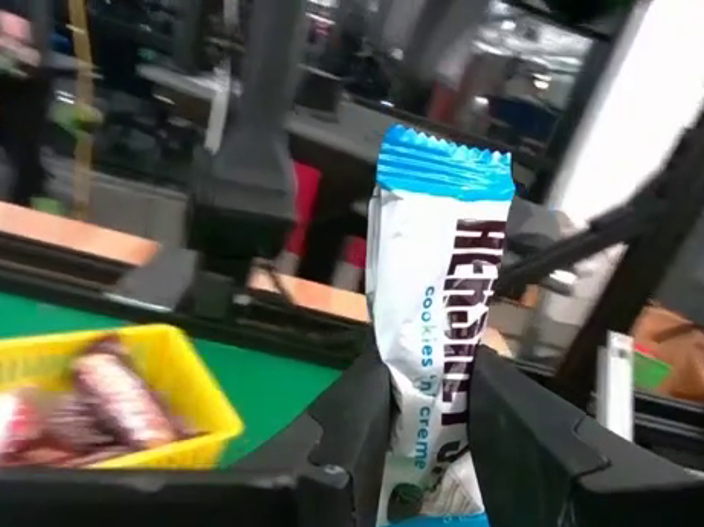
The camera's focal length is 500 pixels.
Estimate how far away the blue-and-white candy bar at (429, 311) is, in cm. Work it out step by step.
True size ≈ 7.6 cm
Edges: (410, 515), (447, 139)
Size in the image = sqrt((447 - 410)^2 + (515 - 139)^2) = 378 px
Distance from the camera = focal length * true size / size in the image = 500 * 7.6 / 378 = 10.1 cm
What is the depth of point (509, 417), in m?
0.075
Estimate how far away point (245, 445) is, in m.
0.343
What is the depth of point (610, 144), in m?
2.838
